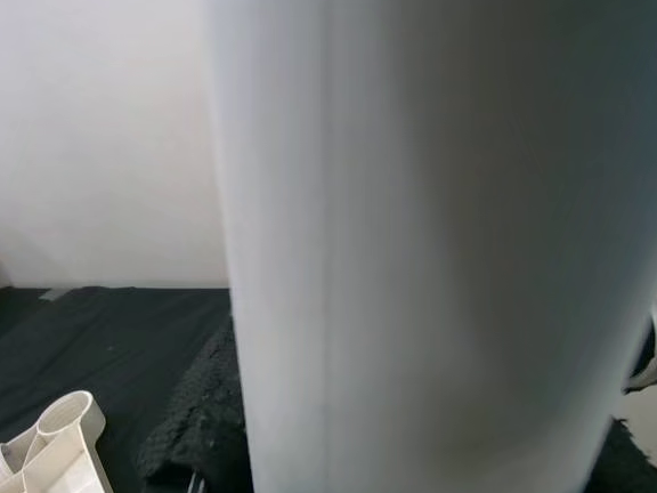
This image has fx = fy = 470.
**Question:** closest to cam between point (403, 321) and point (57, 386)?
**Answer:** point (403, 321)

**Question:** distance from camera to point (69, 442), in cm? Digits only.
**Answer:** 42.7

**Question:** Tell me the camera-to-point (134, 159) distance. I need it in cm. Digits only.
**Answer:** 61.2

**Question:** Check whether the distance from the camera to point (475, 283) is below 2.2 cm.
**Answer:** no

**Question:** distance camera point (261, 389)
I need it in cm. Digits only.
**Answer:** 6.1

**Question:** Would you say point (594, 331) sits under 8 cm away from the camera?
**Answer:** yes

